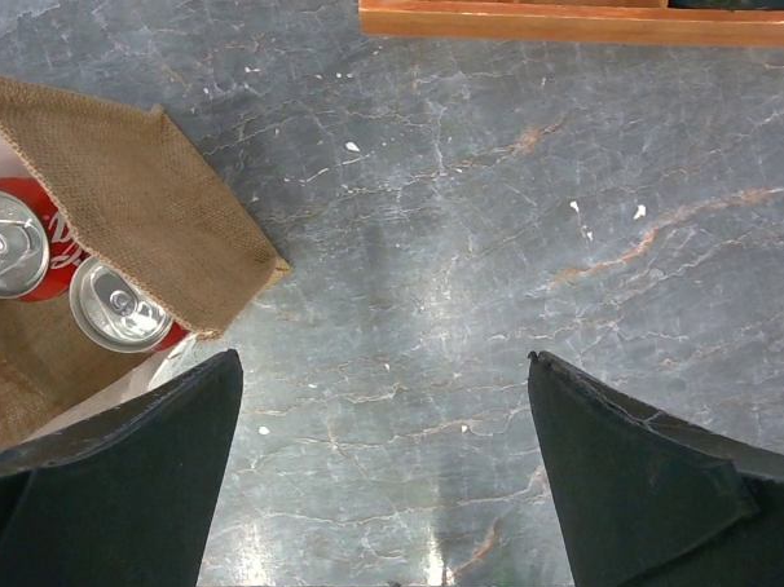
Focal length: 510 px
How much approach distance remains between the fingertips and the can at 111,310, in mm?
81 millimetres along the approach axis.
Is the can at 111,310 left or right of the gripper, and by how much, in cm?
Estimate: 13.9 centimetres left.
